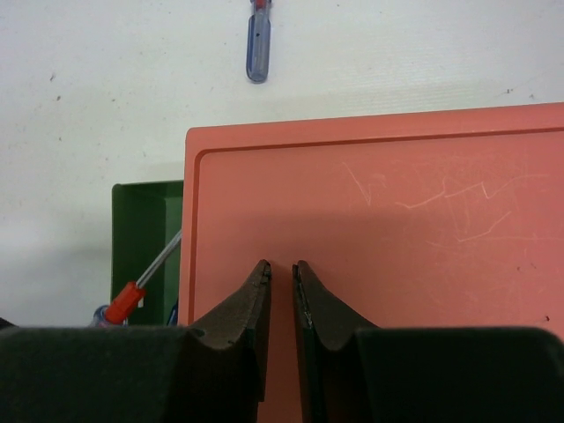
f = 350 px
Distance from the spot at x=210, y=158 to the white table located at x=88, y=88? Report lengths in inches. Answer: around 11.1 inches
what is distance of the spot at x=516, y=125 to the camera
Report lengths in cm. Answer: around 13.5 centimeters
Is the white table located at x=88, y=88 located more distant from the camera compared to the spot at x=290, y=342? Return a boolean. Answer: true
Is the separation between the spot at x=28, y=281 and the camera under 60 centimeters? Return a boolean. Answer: true
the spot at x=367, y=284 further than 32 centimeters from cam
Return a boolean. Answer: false
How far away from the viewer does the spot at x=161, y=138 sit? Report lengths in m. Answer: around 0.335 meters
